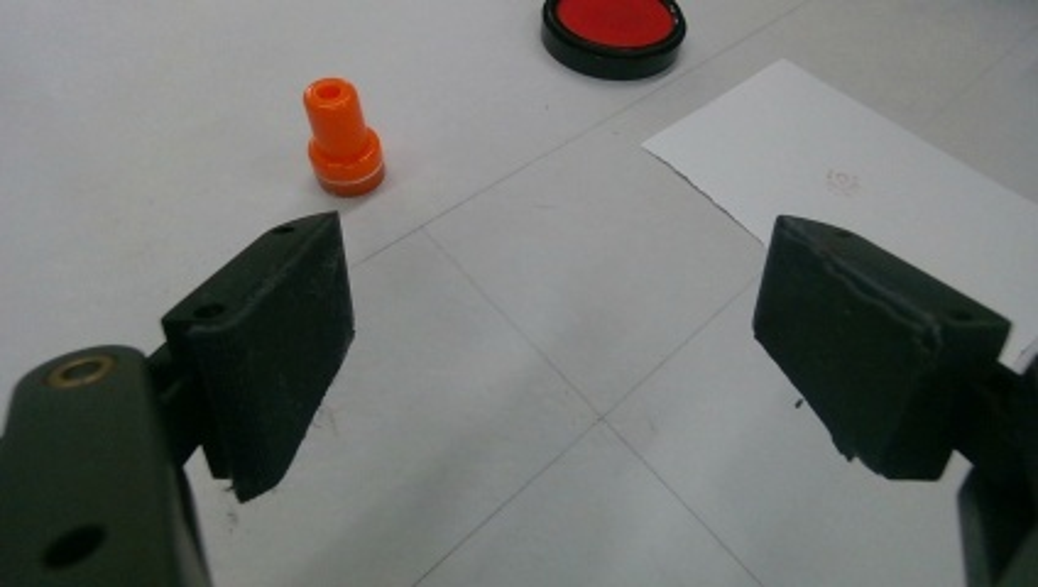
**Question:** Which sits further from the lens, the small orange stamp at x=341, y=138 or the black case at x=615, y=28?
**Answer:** the black case

